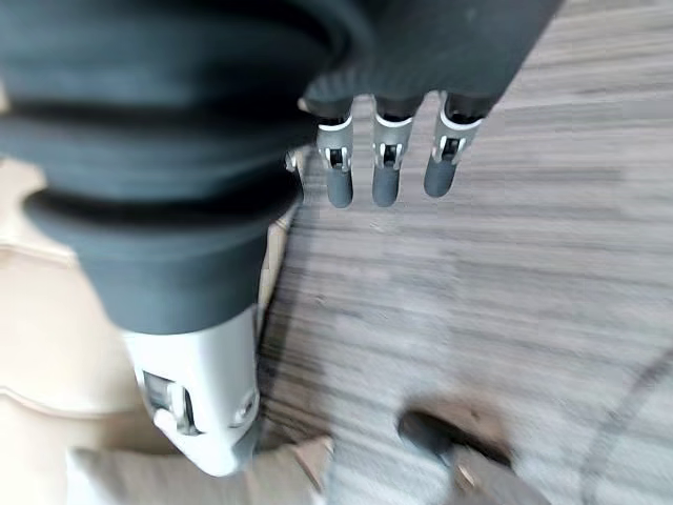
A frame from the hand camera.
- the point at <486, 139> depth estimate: 66.4 centimeters.
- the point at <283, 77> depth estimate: 5.3 centimeters.
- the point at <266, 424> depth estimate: 71.4 centimeters.
